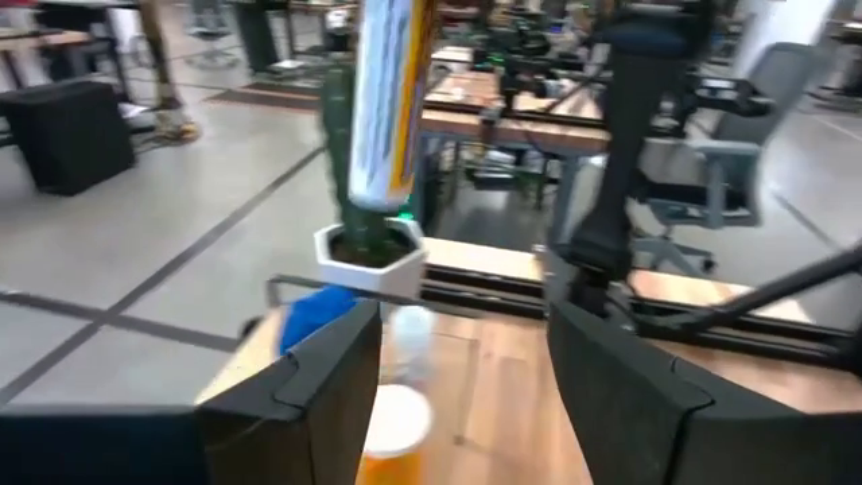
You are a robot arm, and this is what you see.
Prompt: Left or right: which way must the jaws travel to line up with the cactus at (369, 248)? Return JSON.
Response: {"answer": "left"}

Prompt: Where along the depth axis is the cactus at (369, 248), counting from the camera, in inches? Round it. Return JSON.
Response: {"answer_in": 21}

